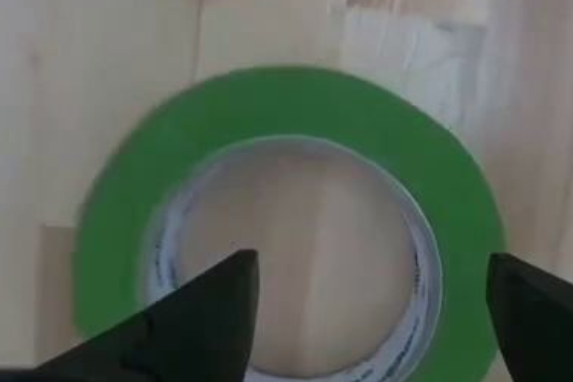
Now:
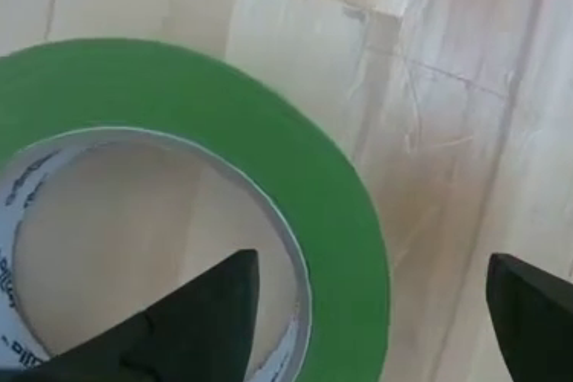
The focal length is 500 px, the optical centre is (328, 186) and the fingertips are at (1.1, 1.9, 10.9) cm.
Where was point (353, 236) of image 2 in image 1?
[471, 207]
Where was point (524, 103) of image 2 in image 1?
out of view
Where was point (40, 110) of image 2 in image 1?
[212, 131]
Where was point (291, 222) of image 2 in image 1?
[417, 198]
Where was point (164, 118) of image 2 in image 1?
[307, 125]
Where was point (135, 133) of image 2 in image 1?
[284, 140]
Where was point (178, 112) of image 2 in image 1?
[320, 119]
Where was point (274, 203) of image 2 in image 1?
[401, 184]
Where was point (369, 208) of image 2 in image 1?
[482, 180]
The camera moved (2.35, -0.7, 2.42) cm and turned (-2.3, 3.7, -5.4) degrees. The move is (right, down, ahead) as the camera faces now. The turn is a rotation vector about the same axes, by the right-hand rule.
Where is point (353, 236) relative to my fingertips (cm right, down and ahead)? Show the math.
Same point in image 1: (471, 207)
Lens distortion: small
Corrected for the turn = (471, 207) rotated by (2.3, -3.7, 5.4) degrees = (435, 198)
Shift in x = 435 - 353 = 82 px
Pixels from centre = 435 - 328 = 107 px
Depth = (focal length · move right - pixels from centre · move ahead) / shift = (500 · 2.35 - 107 · 2.42) / 82 = (1175 - 258.94) / 82 = 916.06 / 82 = 11.2 cm
Right of the camera = (x - centre x) · depth / focal length = (353 - 328) · 11.2 / 500 = 0.6 cm
Down from the camera = (y - centre y) · depth / focal length = (236 - 186) · 11.2 / 500 = 1.1 cm
Offset = (right, down, depth) - fingertips = (0.6, 1.1, 11.2) - (1.1, 1.9, 10.9) = (-0.5, -0.8, 0.3) cm
Between the fingers? maybe
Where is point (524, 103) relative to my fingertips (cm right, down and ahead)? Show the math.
Same point in image 1: out of view, so can't triangulate
Depth by eye ≈ 13.6 cm
Right of the camera = (x - centre x) · depth / focal length = (524 - 328) · 13.6 / 500 = 5.3 cm
Down from the camera = (y - centre y) · depth / focal length = (103 - 186) · 13.6 / 500 = -2.3 cm
Offset = (right, down, depth) - fingertips = (5.3, -2.3, 13.6) - (1.1, 1.9, 10.9) = (4.2, -4.2, 2.7) cm
Between the fingers? no
